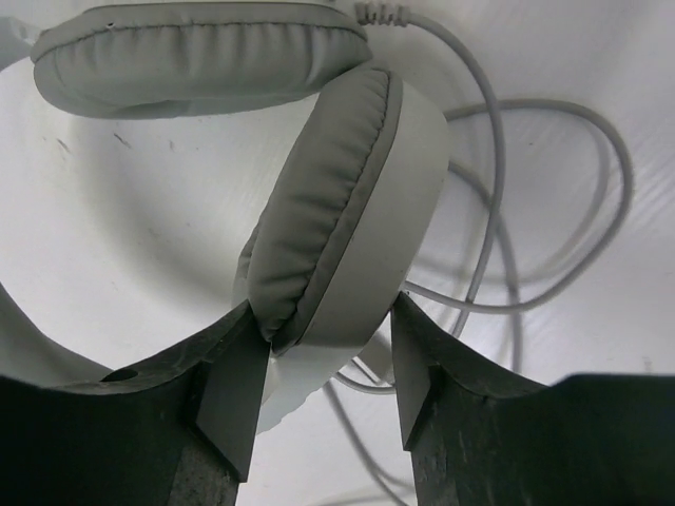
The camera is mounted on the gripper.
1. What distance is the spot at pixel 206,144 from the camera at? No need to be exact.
0.21 metres
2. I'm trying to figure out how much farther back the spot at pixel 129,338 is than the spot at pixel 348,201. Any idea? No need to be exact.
0.14 metres
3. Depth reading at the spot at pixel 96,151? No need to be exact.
0.22 metres
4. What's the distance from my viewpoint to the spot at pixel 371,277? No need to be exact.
0.12 metres
